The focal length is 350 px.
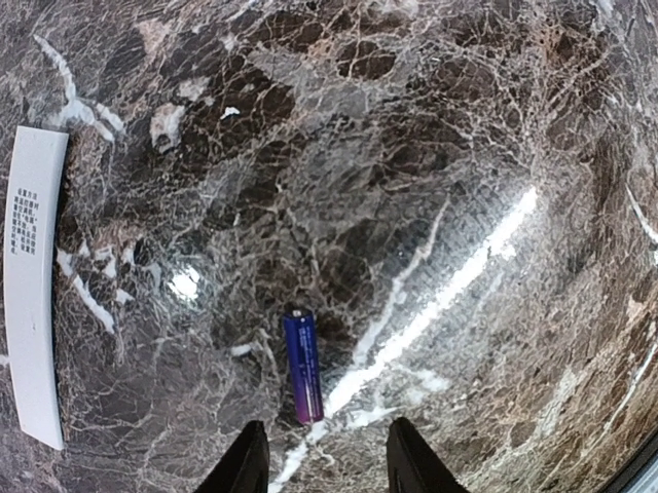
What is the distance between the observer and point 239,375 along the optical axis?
122 millimetres

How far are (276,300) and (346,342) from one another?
0.029m

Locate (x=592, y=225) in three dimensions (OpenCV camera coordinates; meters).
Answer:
(0.115, -0.010, 0.119)

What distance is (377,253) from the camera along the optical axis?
117 millimetres

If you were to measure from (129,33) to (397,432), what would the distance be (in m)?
0.156

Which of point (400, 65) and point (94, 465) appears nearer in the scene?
point (400, 65)

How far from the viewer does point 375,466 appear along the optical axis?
0.133 m

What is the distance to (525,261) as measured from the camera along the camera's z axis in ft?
0.393

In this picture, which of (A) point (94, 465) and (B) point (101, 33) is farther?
(A) point (94, 465)

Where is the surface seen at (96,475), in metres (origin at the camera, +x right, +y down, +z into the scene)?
(-0.117, 0.118, 0.131)

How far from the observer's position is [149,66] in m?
0.102

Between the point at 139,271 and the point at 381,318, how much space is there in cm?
8.8

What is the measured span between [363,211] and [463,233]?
37 millimetres

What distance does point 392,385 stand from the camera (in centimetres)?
12.6

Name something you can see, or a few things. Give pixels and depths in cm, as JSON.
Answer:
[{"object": "marble table", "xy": [463, 154], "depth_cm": 11.2}, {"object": "purple-blue battery", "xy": [302, 368], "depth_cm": 11.2}]

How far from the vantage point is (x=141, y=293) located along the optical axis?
115 mm

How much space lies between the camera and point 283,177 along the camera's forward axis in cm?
11.1
